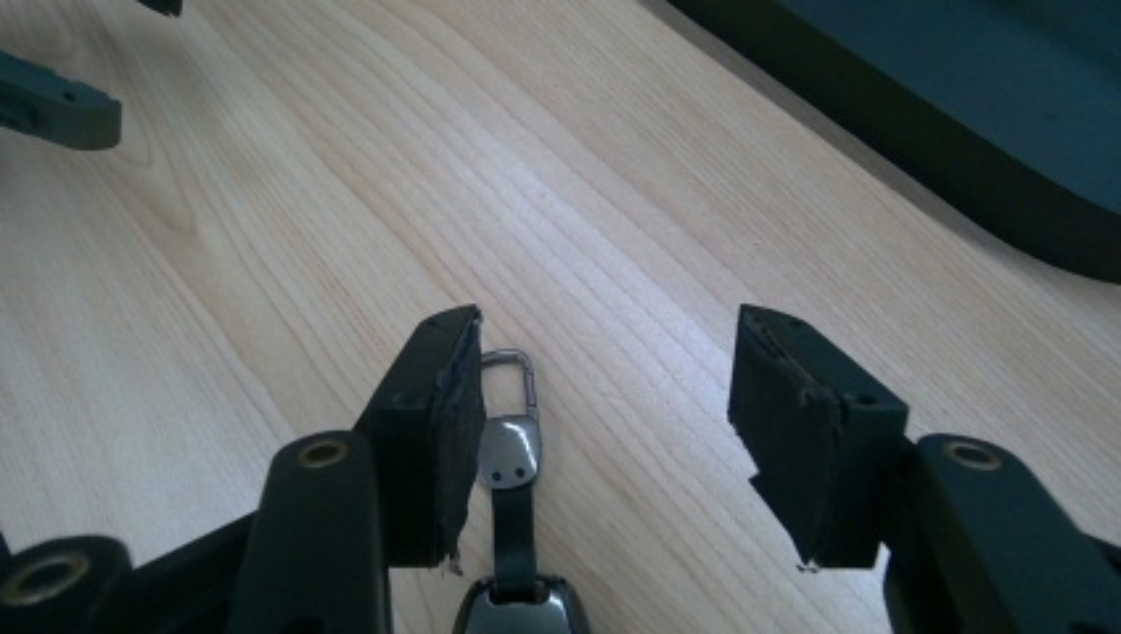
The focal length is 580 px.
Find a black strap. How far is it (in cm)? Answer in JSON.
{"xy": [511, 500], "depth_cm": 16.2}
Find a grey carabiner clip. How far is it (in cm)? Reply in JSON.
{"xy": [511, 431], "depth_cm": 16.9}
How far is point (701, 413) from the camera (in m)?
0.176
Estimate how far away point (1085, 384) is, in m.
0.171
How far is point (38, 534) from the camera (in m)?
0.179
